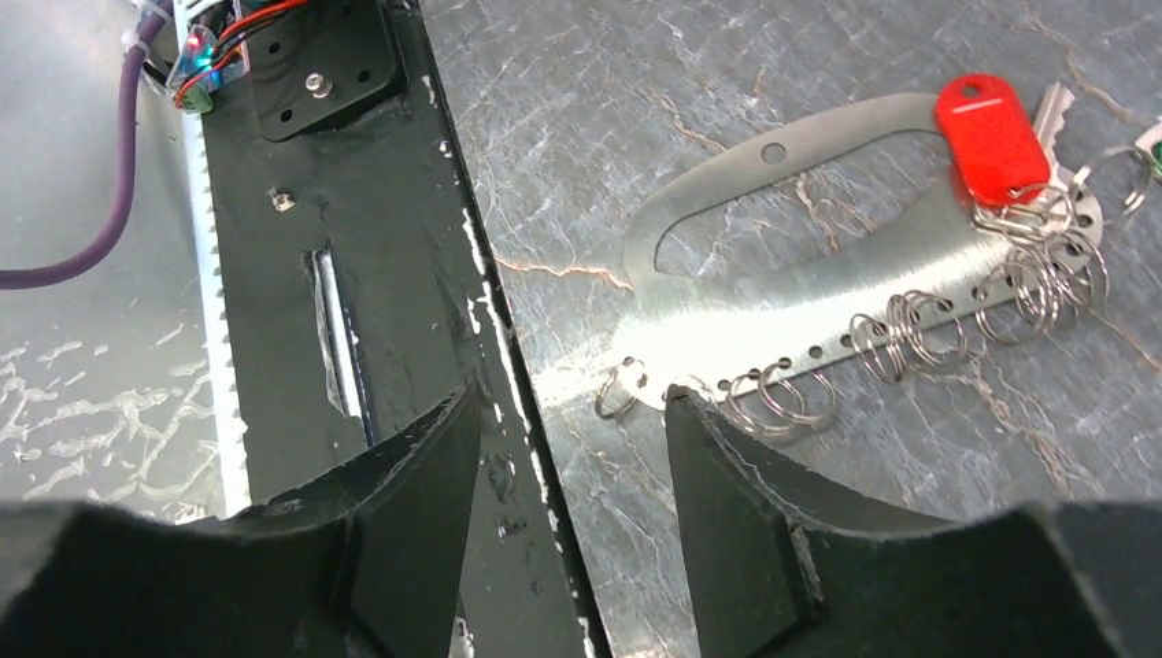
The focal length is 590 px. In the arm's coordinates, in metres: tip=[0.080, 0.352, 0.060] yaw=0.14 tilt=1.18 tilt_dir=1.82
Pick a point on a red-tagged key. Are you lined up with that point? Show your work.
Red-tagged key: pixel (981, 119)
Where the gripper would land if it went straight down: (612, 422)
Error right in the picture ≈ 0.121 m
Error up in the picture ≈ 0.089 m
Picture right, in the arm's axes = (cos(yaw), sin(yaw)) = (cos(0.14), sin(0.14)) = (0.990, 0.140)
Picture up, in the arm's axes = (-sin(yaw), cos(yaw)) = (-0.140, 0.990)
Move = error right × picture right + error up × picture up = 0.121 × (0.990, 0.140) + 0.089 × (-0.140, 0.990) = (0.107, 0.105) m
Target = tip + move = (0.080, 0.352) + (0.107, 0.105) = (0.187, 0.457) m
Length of the move = √(0.107² + 0.105²) = 0.150 m
Lined up (within 0.02 m)? 0.150 ≥ 0.02, so no
